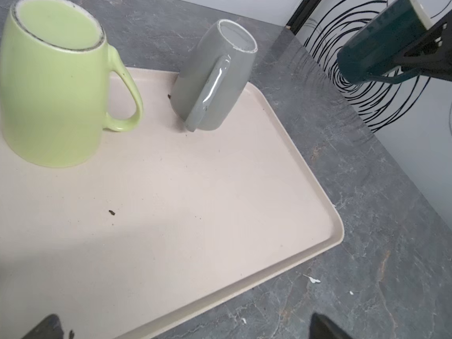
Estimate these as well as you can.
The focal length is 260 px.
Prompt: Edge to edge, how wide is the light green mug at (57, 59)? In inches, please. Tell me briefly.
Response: The light green mug at (57, 59) measures 3.9 in across.

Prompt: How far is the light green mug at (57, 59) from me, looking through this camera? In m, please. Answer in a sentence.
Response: The estimated depth of the light green mug at (57, 59) from the camera is 0.168 m.

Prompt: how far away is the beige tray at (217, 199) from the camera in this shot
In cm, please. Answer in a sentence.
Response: The range from the camera to the beige tray at (217, 199) is 29.5 cm.

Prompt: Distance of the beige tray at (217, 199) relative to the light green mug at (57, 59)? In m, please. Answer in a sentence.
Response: A string stretched from the light green mug at (57, 59) to the beige tray at (217, 199) would measure 0.197 m.

